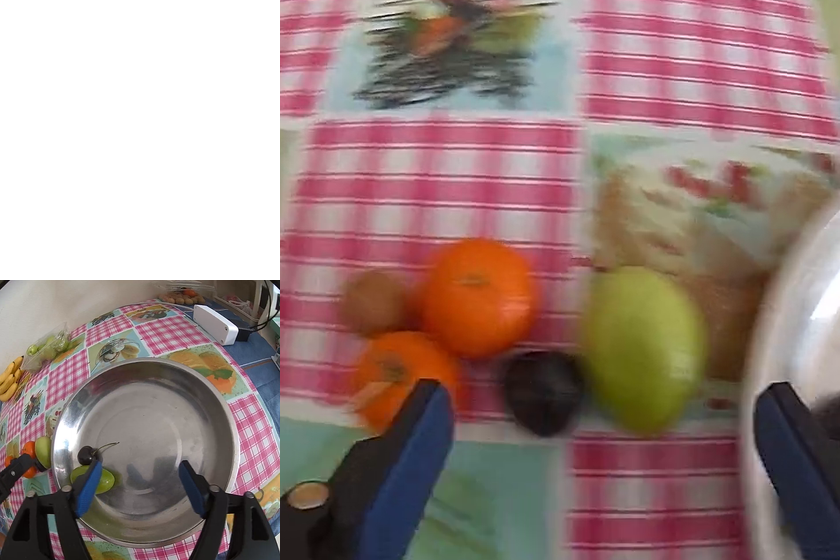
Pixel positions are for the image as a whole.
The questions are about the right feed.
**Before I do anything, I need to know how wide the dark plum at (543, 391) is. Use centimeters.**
2.8 cm

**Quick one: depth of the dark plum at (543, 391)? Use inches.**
6.4 in

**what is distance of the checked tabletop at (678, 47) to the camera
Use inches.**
9.8 in

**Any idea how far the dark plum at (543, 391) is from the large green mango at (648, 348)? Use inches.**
1.4 in

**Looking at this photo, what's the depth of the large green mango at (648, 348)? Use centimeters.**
16.0 cm

